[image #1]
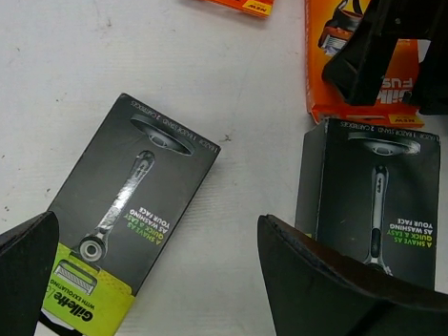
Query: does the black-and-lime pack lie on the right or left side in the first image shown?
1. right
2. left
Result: 2.
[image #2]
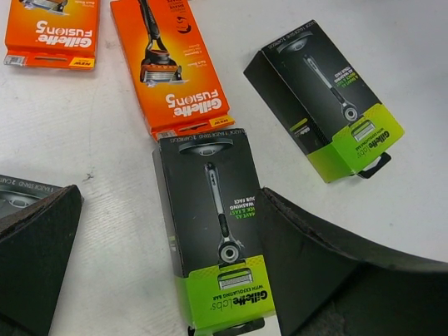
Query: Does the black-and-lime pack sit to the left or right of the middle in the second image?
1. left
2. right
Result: 2.
